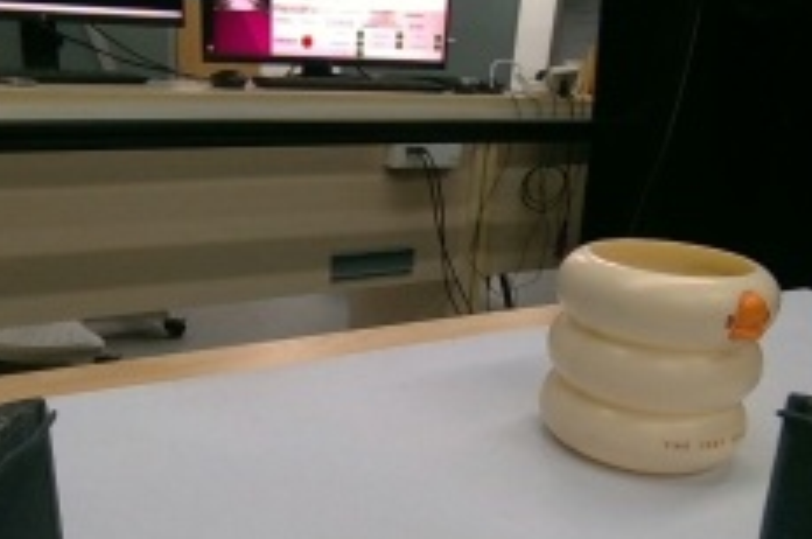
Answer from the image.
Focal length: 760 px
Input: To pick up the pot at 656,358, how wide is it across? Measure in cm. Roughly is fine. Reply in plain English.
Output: My estimate is 10 centimeters.
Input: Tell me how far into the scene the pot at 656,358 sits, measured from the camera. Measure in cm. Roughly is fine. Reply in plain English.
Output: 35 centimeters.
